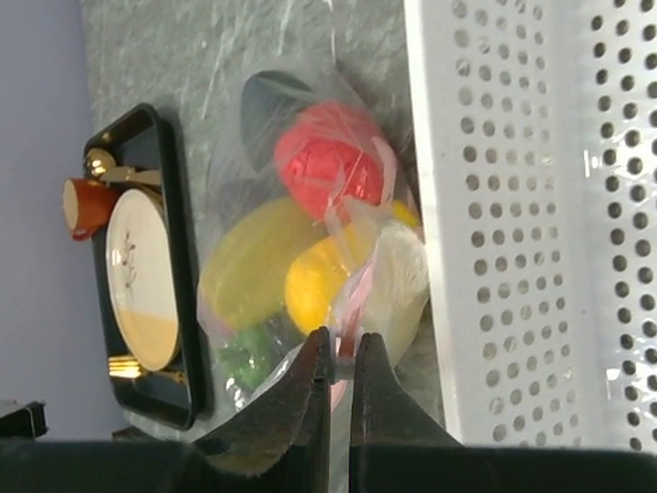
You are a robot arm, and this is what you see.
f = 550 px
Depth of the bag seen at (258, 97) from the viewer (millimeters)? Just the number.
357
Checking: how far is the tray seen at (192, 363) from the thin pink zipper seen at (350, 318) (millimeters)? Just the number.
457
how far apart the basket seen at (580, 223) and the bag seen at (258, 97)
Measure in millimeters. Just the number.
211
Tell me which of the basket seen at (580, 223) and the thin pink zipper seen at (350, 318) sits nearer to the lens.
thin pink zipper
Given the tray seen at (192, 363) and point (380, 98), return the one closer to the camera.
point (380, 98)
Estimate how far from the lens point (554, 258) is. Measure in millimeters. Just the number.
246
